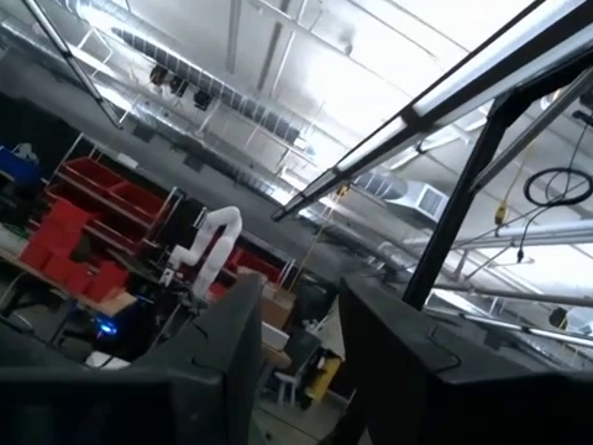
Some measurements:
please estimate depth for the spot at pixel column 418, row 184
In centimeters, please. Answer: 389.8 cm
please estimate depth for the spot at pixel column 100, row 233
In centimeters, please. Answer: 368.7 cm
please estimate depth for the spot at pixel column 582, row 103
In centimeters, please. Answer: 204.8 cm
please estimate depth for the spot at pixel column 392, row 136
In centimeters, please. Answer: 219.4 cm
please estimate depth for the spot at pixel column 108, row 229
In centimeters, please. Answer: 375.2 cm
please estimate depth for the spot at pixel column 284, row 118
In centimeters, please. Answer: 381.2 cm
